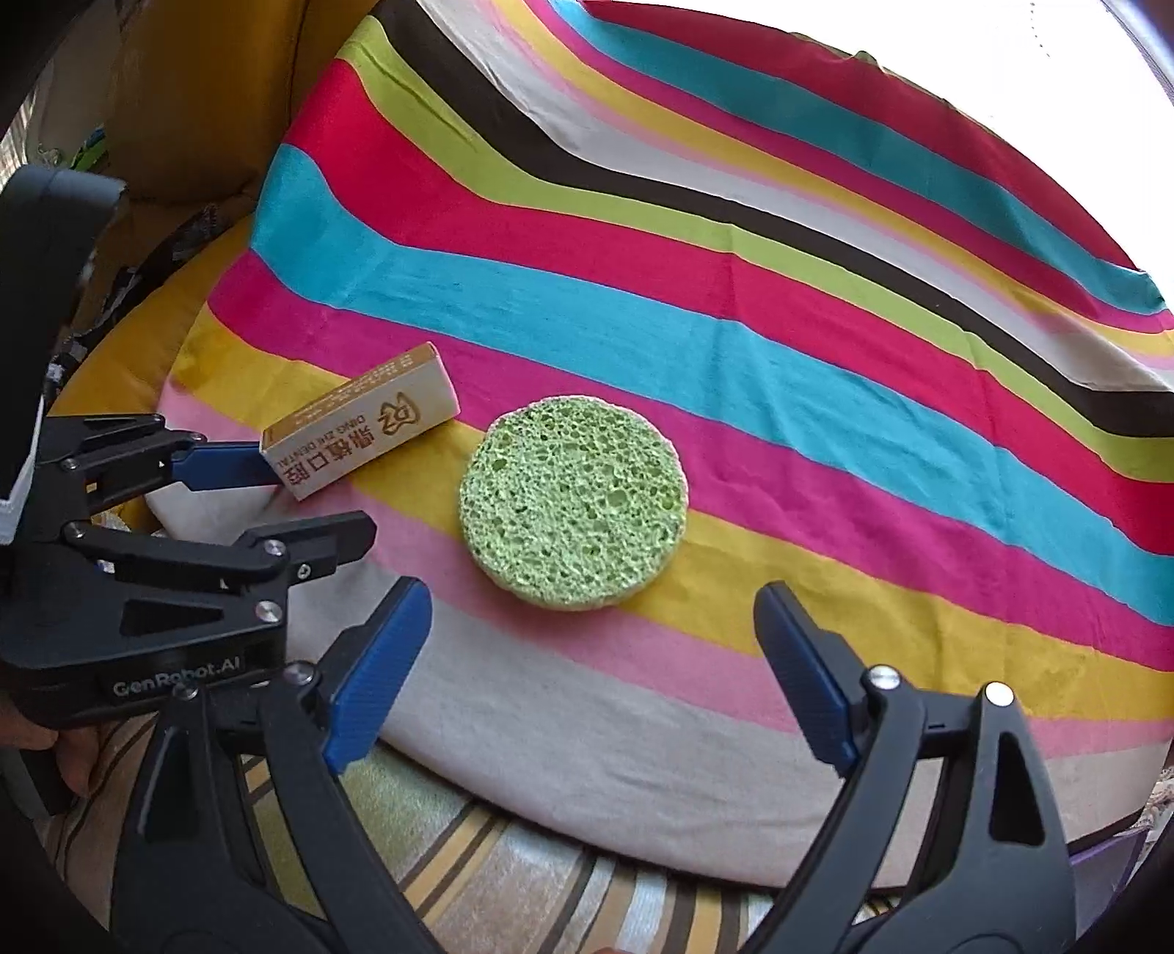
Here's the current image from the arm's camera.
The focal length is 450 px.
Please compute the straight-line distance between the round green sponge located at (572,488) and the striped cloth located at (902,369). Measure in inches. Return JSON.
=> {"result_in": 8}
